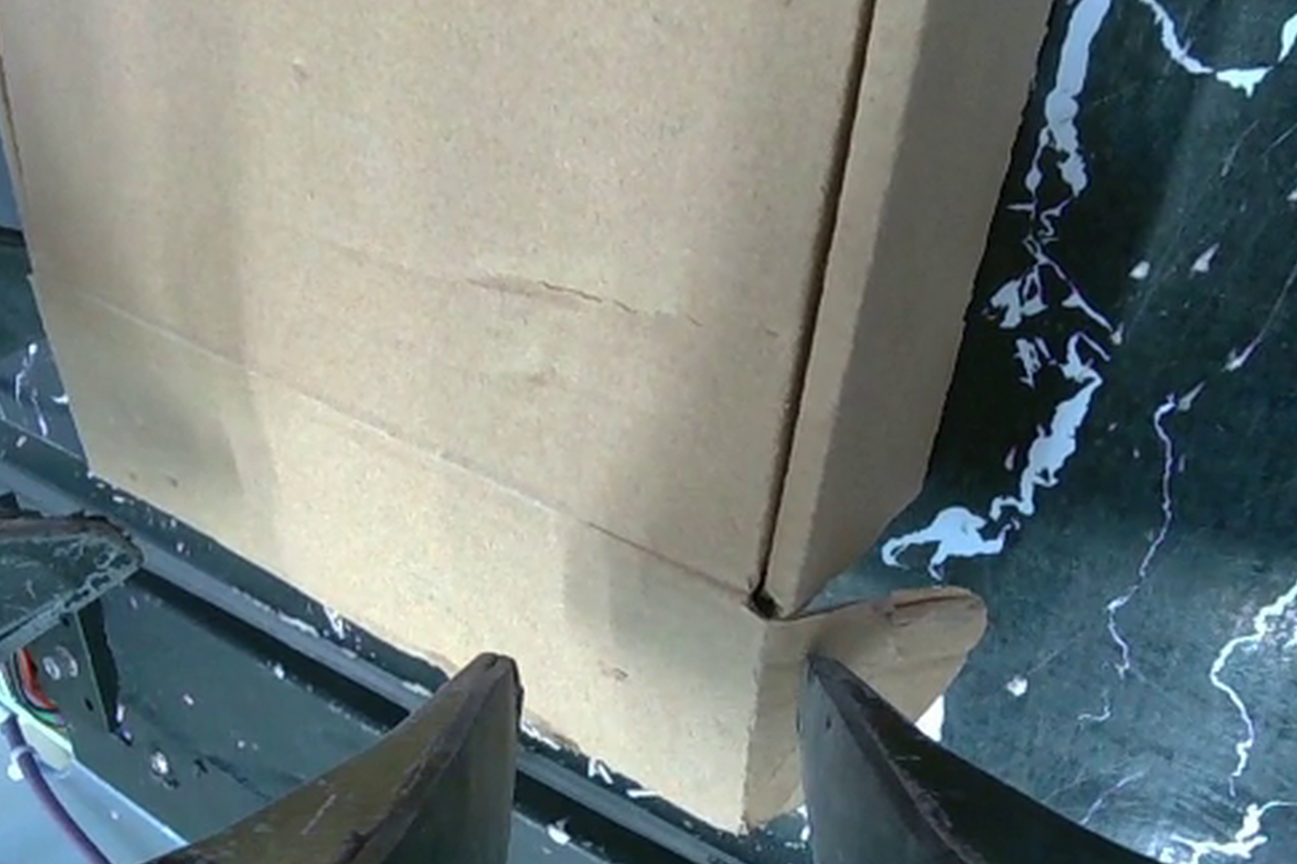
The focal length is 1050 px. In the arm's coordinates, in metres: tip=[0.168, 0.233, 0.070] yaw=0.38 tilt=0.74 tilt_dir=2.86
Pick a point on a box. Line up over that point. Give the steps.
Box: at (506, 255)
Going straight down, the gripper lands at: (689, 669)
Gap right in the image ≈ -0.026 m
Gap up in the image ≈ 0.058 m
Image right, in the arm's axes = (cos(yaw), sin(yaw)) = (cos(0.38), sin(0.38)) = (0.929, 0.371)
Image up, in the arm's axes = (-sin(yaw), cos(yaw)) = (-0.371, 0.929)
Move = gap right × image right + gap up × image up = -0.026 × (0.929, 0.371) + 0.058 × (-0.371, 0.929) = (-0.046, 0.044) m
New position = tip + move = (0.168, 0.233) + (-0.046, 0.044) = (0.122, 0.277) m
Distance to move = √((-0.046)² + 0.044²) = 0.064 m
Lined up to begin with (within 0.02 m)? 0.064 ≥ 0.02, so no
